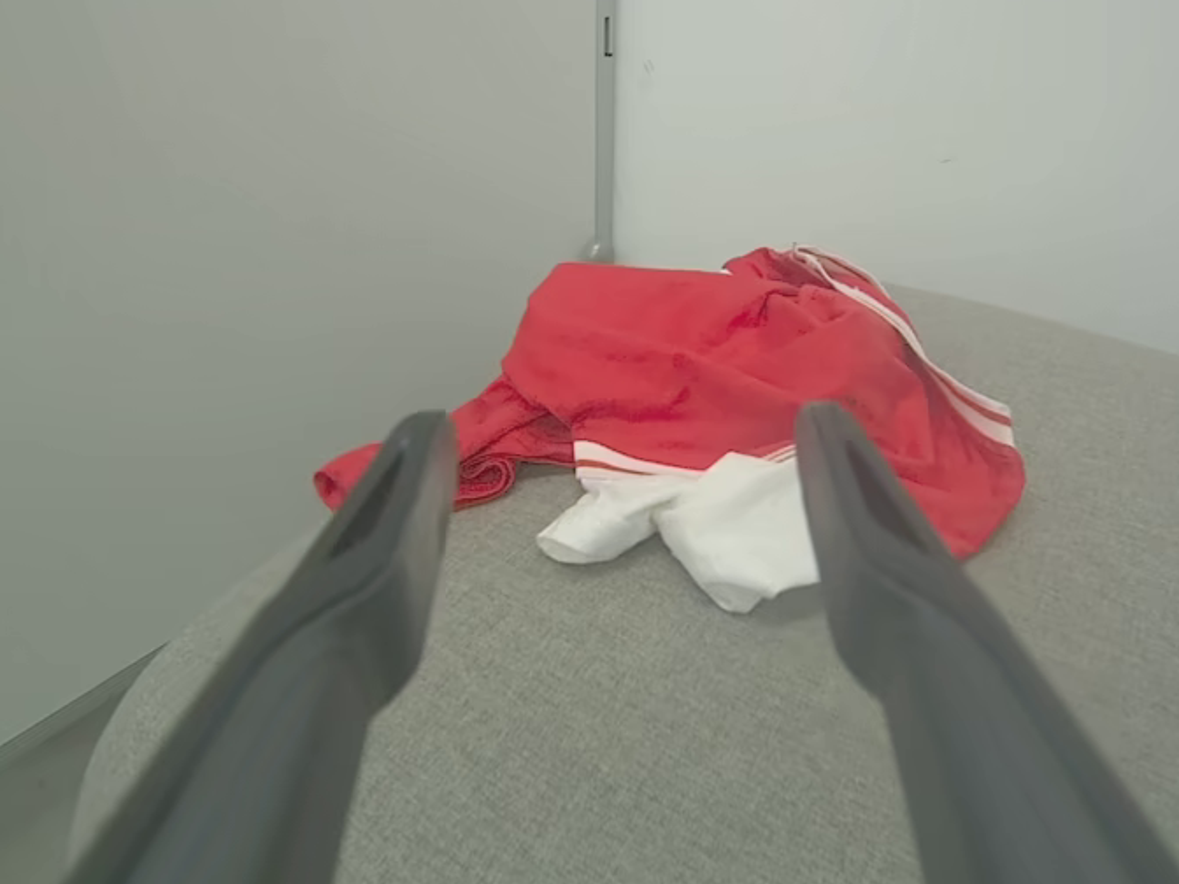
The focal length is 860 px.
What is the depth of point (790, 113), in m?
0.765
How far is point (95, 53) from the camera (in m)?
0.473
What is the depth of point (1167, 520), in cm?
33.6
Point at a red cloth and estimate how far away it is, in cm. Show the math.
Location: (665, 365)
Edge pixels: (502, 363), (1010, 415)
Size in the image = √((1010 - 502)² + (415 - 363)²) = 511 px
True size ≈ 21.5 cm
Depth = focal length × true size / size in the image = 860 × 21.5 / 511 = 36.2 cm
